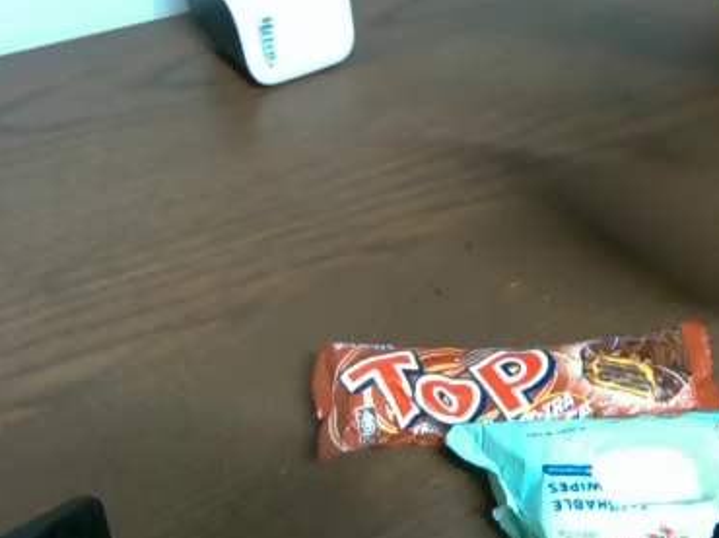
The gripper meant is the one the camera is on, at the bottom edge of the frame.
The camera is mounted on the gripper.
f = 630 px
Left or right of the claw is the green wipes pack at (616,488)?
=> Right.
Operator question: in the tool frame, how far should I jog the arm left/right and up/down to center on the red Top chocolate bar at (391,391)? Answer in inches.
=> 0.2 in left, 2.8 in down.
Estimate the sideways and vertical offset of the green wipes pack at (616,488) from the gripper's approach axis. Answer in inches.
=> 2.8 in right, 2.9 in down.
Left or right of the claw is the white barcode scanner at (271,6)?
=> Left.
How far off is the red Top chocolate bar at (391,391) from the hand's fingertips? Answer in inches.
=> 6.4 in.
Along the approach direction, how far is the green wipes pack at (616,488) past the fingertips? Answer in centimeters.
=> 9.2 cm.
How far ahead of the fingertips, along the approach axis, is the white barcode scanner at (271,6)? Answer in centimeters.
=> 38.8 cm.
